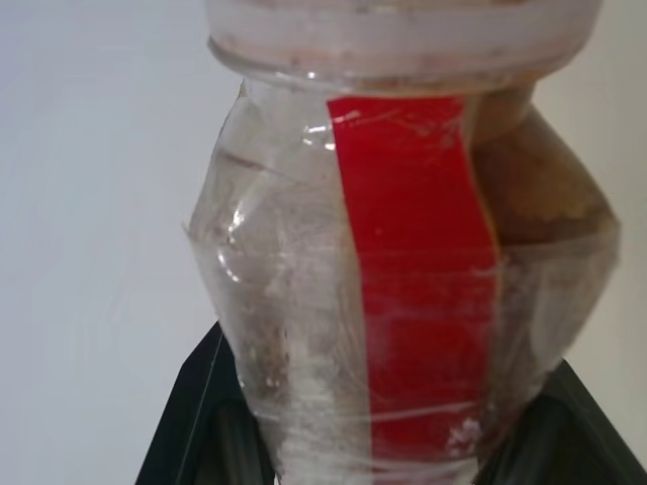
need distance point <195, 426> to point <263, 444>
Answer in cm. 1.7 cm
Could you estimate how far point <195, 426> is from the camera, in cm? 6.0 cm
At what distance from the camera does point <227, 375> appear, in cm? 6.6 cm
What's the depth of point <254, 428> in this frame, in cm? 7.1 cm
